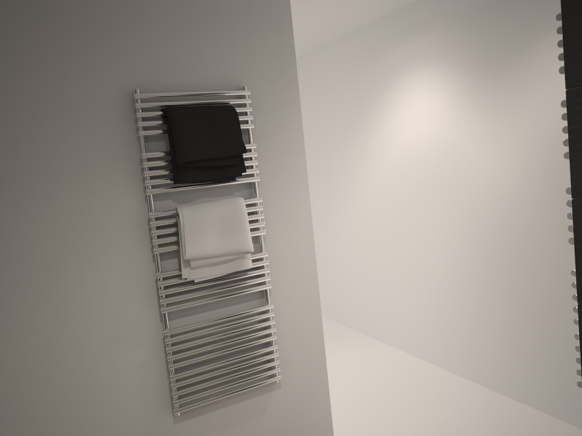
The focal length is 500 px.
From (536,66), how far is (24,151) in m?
2.44

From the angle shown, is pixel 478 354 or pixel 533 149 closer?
pixel 533 149

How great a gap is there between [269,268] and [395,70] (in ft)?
6.68

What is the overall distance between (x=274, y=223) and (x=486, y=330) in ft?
5.78

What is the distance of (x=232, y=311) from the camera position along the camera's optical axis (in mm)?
2126

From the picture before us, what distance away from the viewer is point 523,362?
295 cm

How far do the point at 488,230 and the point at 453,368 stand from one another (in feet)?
3.48

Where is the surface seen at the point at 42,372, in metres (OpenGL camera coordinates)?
(-0.89, -0.61, -1.79)

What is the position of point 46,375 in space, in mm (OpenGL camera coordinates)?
(-874, -623, -1800)

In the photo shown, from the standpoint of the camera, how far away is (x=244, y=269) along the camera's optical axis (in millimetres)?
2061

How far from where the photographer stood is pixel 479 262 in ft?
10.3

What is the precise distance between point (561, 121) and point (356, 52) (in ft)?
5.99

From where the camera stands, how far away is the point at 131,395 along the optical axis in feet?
6.37

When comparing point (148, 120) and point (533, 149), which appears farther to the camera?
point (533, 149)

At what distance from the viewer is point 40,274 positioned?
1.78 metres

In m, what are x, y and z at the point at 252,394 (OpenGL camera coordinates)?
(-0.17, -0.84, -2.18)

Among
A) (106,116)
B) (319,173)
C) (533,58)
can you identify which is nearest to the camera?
(106,116)

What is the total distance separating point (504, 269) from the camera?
2.98 metres

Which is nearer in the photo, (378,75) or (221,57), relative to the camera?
(221,57)

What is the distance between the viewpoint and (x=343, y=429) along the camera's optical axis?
2.92 metres

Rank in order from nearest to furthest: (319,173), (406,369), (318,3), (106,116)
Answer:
(106,116) → (318,3) → (406,369) → (319,173)

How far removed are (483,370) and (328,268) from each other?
1.83 m

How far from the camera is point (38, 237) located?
5.83 feet
